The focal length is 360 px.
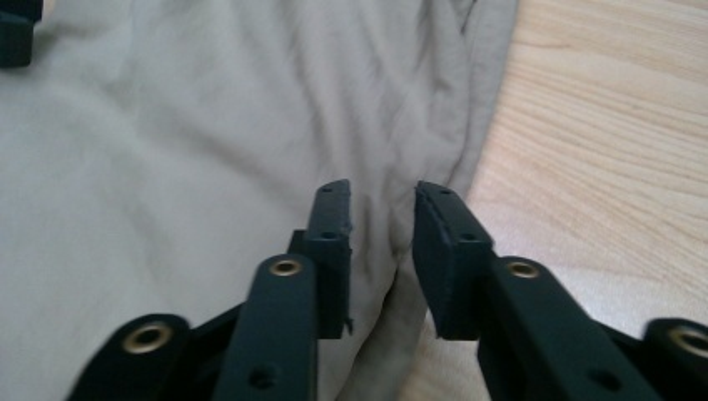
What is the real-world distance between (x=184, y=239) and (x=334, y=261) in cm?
6.6

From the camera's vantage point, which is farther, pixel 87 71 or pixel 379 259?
pixel 87 71

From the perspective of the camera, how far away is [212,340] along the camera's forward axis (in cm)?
6.6

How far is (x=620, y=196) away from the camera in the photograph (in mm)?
133

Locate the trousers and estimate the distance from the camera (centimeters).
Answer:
(393, 268), 10.2 centimeters

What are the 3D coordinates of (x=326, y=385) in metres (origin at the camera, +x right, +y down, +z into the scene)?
(-0.007, 0.045, 0.088)

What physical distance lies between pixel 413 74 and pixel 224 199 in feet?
0.317

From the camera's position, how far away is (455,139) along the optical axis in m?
0.133

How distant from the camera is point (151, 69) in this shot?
6.80 inches

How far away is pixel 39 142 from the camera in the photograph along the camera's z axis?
0.518 feet

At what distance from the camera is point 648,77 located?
0.520 ft

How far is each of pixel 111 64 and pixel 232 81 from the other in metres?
0.066

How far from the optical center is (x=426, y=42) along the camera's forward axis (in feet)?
0.551

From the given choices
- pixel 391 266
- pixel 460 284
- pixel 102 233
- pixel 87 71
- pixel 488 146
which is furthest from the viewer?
pixel 87 71

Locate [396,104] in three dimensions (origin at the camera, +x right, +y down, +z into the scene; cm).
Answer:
(1.8, -3.9, 14.9)

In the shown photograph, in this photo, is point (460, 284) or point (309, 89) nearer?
point (460, 284)

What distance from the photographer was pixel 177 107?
159 millimetres
